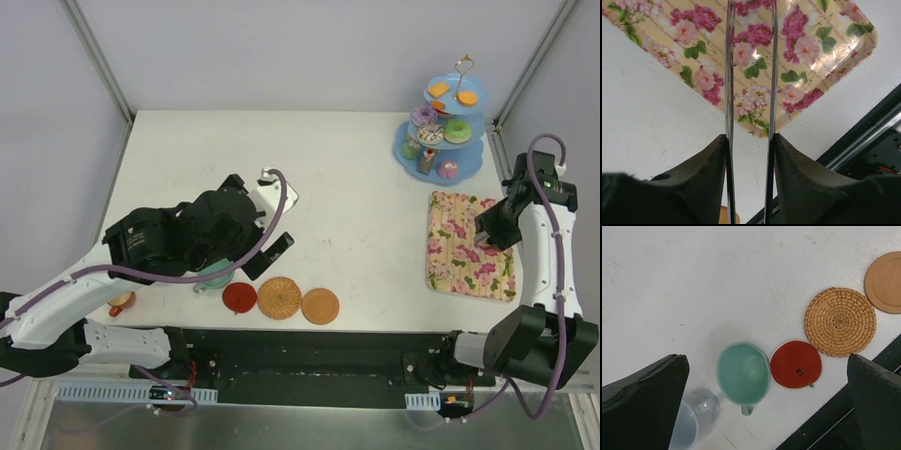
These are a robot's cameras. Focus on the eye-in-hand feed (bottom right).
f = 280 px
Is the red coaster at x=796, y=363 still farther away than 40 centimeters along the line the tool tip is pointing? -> nope
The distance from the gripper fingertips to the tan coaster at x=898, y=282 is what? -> about 32.6 centimeters
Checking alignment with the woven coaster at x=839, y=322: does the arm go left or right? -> right
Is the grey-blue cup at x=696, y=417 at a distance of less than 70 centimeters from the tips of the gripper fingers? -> yep
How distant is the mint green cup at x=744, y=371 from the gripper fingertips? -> about 33.0 centimeters
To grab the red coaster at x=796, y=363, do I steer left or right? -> right
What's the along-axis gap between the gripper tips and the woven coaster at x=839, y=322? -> about 19.7 centimeters
